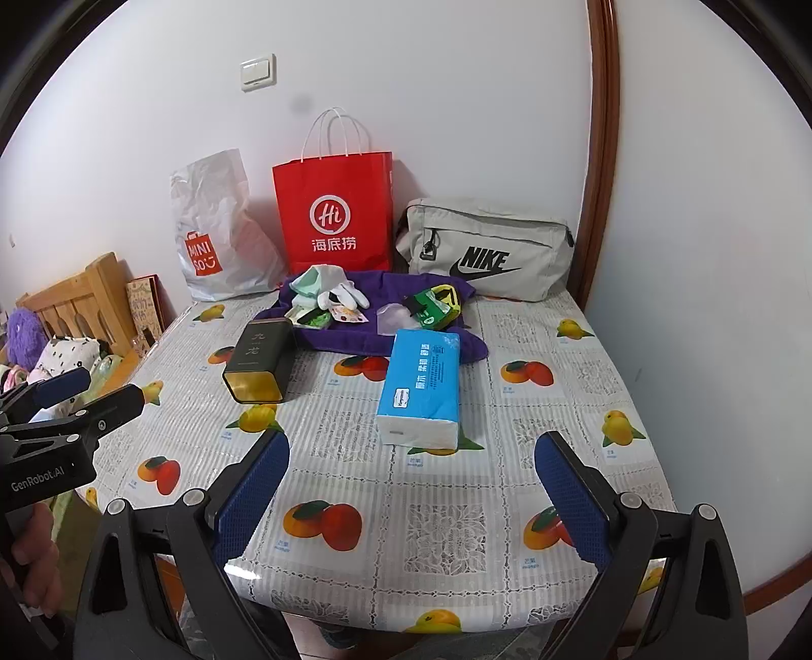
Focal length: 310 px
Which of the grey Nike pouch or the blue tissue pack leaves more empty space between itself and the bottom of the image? The grey Nike pouch
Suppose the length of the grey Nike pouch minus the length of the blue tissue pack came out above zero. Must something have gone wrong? No
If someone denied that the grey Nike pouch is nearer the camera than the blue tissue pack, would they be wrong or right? Right
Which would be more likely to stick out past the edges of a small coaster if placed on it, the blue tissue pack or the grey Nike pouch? The grey Nike pouch
